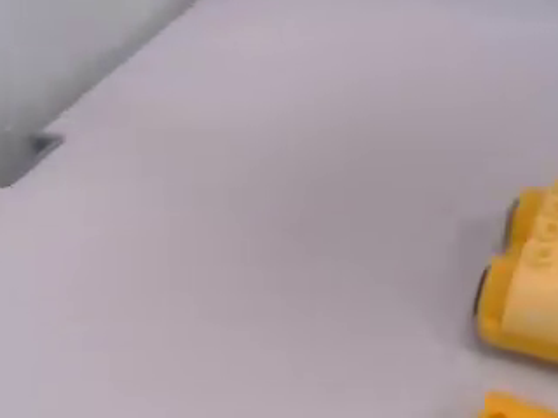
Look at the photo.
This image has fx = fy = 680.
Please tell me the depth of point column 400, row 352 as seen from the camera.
29.6cm
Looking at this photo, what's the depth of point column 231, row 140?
45.6cm
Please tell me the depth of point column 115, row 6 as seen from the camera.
60.1cm
